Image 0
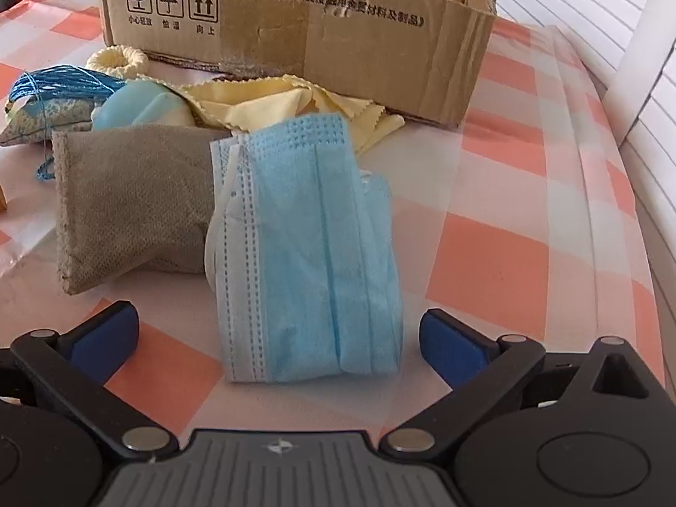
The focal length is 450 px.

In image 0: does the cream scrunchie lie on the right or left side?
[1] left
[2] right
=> 1
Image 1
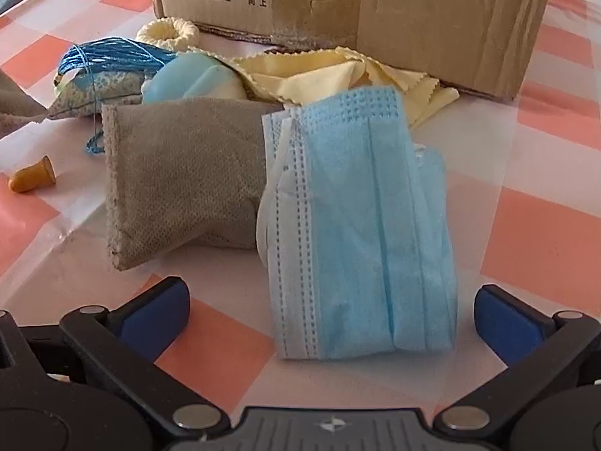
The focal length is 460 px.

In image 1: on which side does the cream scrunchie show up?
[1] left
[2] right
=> 1
